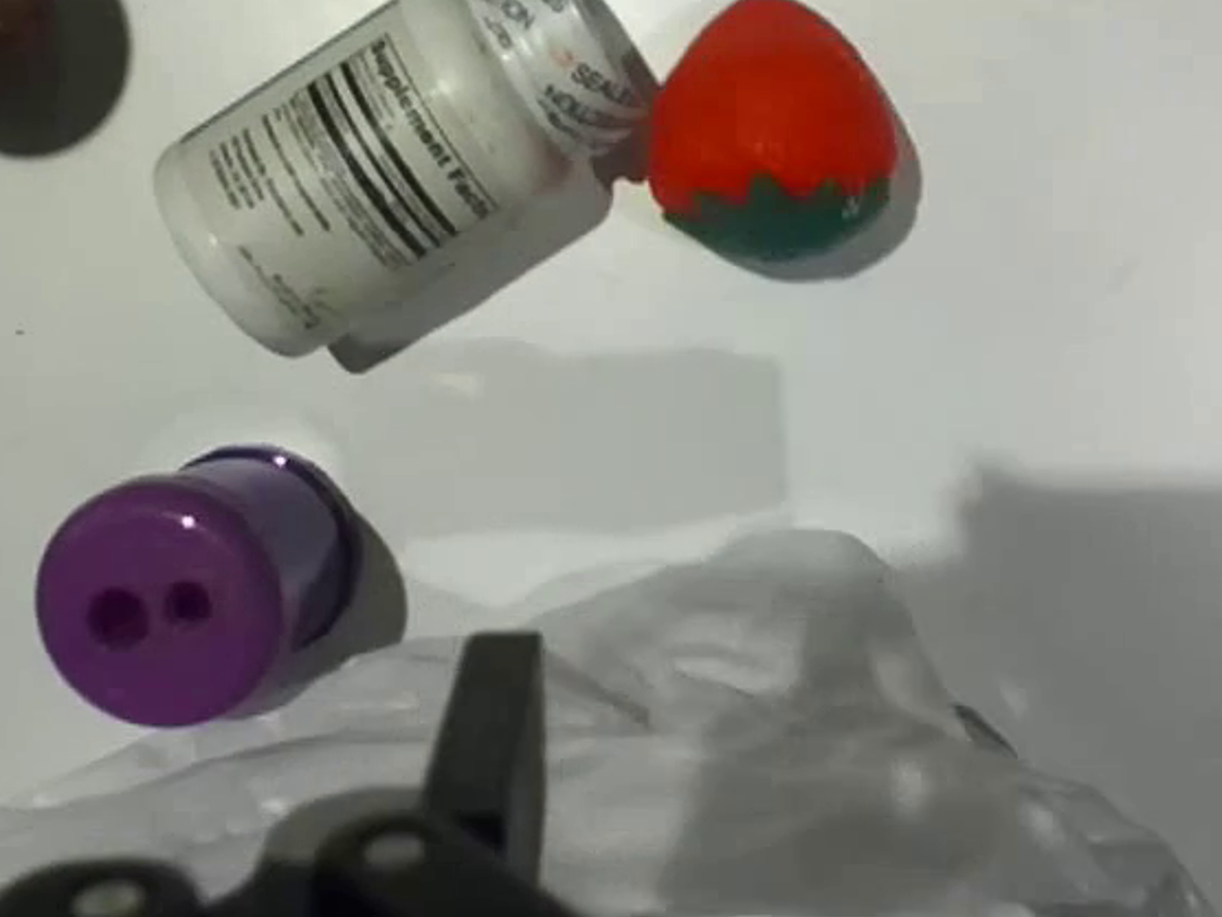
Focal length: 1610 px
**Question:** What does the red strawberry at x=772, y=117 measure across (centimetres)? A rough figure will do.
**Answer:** about 4 centimeters

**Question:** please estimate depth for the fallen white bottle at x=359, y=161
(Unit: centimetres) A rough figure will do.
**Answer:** about 28 centimeters

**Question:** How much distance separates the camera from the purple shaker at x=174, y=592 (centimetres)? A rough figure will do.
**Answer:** about 28 centimeters

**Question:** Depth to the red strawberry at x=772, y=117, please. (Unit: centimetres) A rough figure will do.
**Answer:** about 27 centimeters

